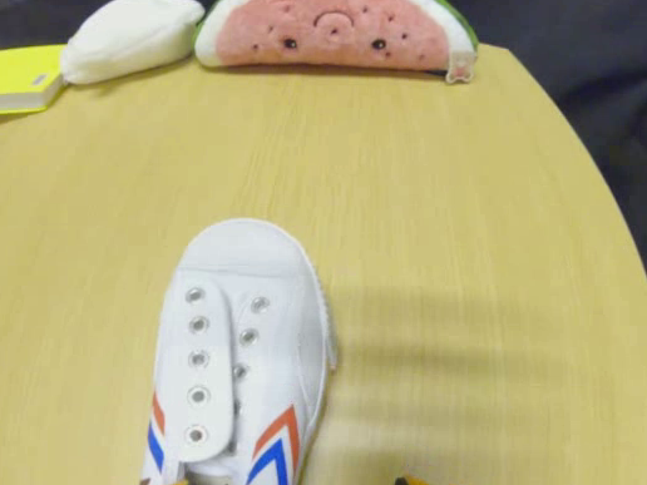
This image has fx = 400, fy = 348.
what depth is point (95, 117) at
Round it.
16 inches or so.
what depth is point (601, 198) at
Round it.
11 inches or so.
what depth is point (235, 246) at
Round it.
8 inches or so.
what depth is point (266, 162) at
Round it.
12 inches or so.
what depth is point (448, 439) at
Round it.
7 inches or so.
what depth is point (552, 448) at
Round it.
6 inches or so.
